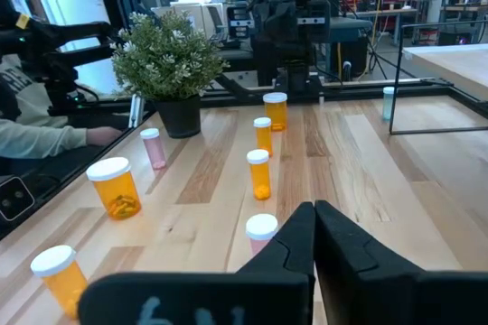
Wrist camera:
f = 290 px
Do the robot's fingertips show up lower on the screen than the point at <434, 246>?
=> No.
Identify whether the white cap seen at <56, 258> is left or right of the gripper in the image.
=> I'm going with left.
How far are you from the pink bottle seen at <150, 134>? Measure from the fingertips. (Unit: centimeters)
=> My estimate: 39.8 cm.
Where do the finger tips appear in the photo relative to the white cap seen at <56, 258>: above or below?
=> The finger tips appear above the white cap seen at <56, 258> in the photo.
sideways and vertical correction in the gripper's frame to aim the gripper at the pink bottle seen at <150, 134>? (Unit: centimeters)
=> You'd move 21.6 cm to the left and 5.5 cm down.
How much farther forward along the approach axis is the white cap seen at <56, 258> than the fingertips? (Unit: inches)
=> The white cap seen at <56, 258>: 3.3 in.
